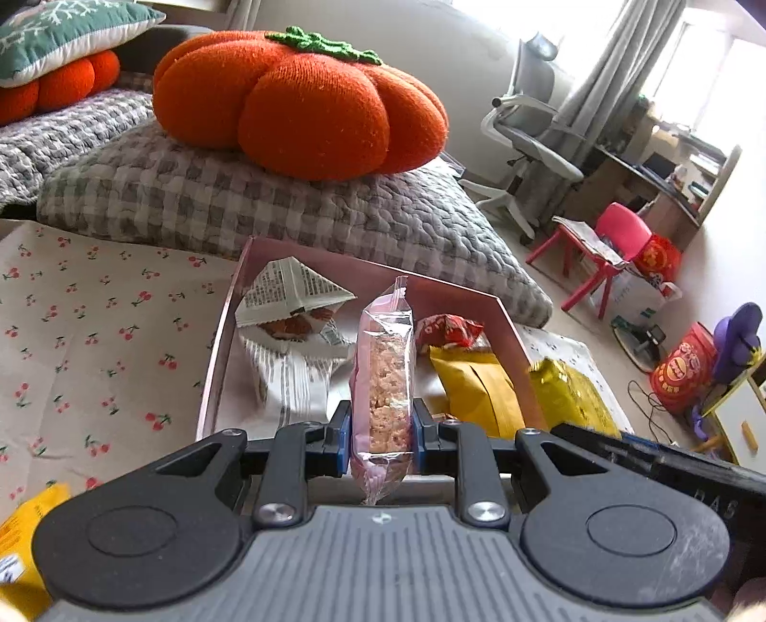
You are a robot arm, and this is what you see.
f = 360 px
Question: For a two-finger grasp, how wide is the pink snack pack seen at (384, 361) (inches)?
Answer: About 0.9in

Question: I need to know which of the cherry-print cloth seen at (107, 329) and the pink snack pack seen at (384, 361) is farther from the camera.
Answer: The cherry-print cloth

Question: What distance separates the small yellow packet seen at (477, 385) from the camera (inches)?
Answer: About 10.2in

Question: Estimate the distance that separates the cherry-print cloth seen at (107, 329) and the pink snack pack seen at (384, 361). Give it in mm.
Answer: About 219mm

